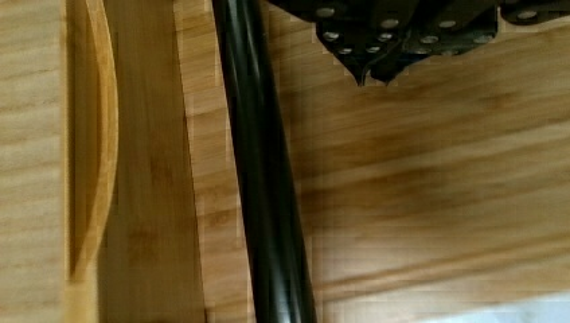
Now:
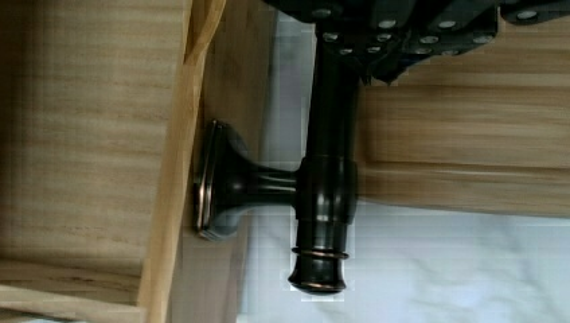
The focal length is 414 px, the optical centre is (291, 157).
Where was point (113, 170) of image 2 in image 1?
out of view
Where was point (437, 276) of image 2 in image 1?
out of view
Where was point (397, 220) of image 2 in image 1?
out of view
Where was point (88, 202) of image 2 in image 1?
out of view
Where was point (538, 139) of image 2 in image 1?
[328, 246]
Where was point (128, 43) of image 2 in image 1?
out of view
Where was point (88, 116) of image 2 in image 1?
out of view
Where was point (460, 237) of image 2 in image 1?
out of view
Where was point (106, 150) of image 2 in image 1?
out of view
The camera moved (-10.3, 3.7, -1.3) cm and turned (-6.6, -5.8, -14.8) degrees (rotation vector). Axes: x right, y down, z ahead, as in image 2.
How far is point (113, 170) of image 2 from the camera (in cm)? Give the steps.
Match in image 1: out of view, so can't triangulate
Estimated depth ≈ 26.9 cm
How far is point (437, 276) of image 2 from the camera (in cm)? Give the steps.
Match in image 1: out of view, so can't triangulate
Estimated depth ≈ 23.4 cm
